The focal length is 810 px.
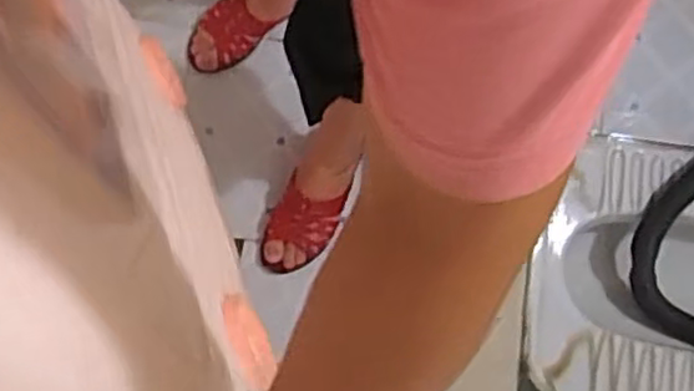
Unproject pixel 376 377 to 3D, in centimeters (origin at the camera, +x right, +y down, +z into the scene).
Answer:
(1.1, 6.4, 28.6)

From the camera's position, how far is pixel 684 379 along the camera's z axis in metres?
1.03

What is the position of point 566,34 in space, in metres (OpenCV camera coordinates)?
(0.054, -0.040, 0.195)

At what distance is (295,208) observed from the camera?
111.7 cm

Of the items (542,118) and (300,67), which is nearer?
(542,118)

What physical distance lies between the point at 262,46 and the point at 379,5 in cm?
101.1

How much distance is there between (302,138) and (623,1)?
100.1 cm

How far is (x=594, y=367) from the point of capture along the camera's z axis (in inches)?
40.39

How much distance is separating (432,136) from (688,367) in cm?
95.5

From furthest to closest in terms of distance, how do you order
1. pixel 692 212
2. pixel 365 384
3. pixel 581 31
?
pixel 692 212 > pixel 365 384 > pixel 581 31

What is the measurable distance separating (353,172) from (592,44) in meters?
0.91

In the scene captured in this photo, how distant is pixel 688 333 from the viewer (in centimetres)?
110.2

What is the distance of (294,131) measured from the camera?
118.0cm

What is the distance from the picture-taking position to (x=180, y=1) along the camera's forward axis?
1.20 metres

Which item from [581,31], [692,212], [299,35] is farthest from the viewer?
[692,212]

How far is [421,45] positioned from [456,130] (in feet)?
0.09

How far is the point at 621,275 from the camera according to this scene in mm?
1127

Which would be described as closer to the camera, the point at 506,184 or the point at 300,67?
the point at 506,184

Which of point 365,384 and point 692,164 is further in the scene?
point 692,164

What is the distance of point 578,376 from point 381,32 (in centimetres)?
89.6

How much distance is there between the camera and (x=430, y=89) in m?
0.20

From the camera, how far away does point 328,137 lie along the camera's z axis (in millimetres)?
1102

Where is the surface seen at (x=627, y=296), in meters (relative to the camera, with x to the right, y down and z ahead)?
(0.393, 0.142, 1.121)
